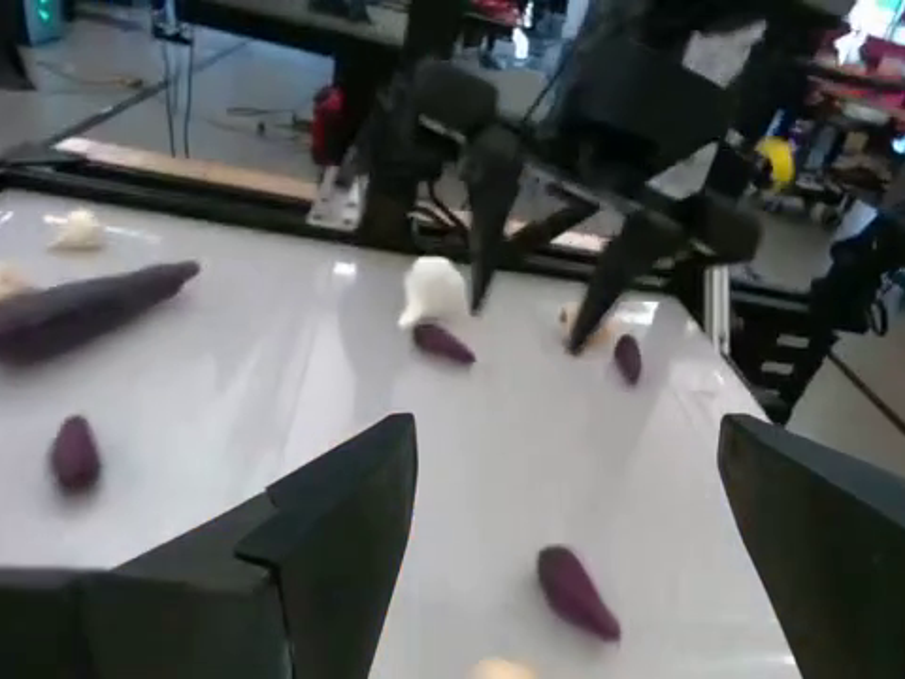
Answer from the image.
Relative to my fingers, the large eggplant at 46,321 is on my left.
The Euclidean distance from the gripper fingertips to the small purple eggplant at 570,591 is 245 millimeters.
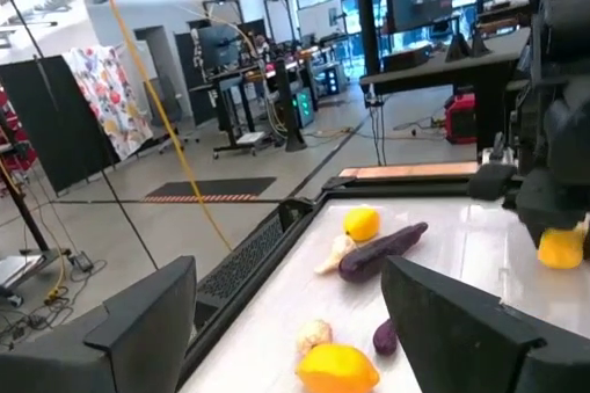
Relative to my fingers, the yellow fruit at 339,375 is on my right.
